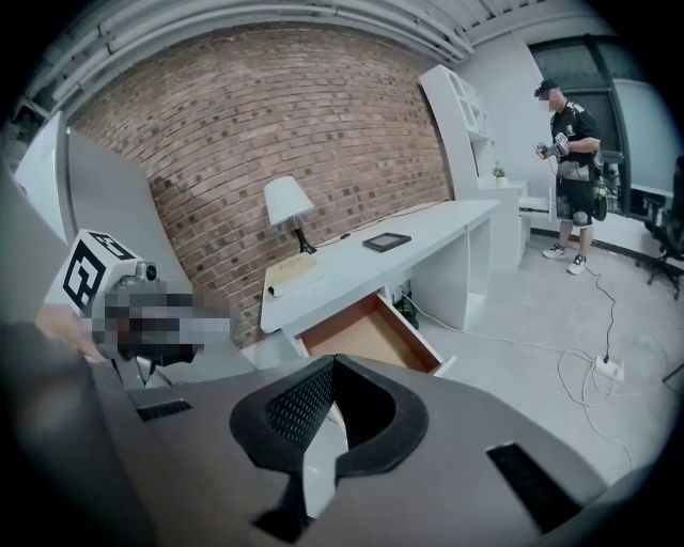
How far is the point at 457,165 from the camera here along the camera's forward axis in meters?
1.083

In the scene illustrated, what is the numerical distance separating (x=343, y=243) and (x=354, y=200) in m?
0.381

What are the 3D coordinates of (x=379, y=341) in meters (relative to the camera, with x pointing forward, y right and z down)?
(0.508, 0.129, 0.222)

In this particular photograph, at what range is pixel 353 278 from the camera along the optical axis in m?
0.400

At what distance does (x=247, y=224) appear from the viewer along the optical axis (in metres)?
0.741

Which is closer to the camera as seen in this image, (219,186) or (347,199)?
(219,186)

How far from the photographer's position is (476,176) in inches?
39.61

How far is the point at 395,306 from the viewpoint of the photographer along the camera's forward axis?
1222 millimetres

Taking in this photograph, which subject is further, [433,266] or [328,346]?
[433,266]

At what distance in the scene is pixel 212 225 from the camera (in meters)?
0.666

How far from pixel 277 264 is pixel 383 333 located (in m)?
0.632

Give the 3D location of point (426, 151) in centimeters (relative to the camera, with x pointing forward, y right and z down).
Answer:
(109.7, 74.0, -106.4)

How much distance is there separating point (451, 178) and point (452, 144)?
345 mm

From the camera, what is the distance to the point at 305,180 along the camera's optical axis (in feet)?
2.630

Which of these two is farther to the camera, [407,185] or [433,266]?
[407,185]

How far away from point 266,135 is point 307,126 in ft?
0.769

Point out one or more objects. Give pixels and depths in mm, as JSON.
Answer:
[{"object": "drawer", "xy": [368, 331], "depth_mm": 537}]

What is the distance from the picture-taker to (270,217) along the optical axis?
0.648 metres
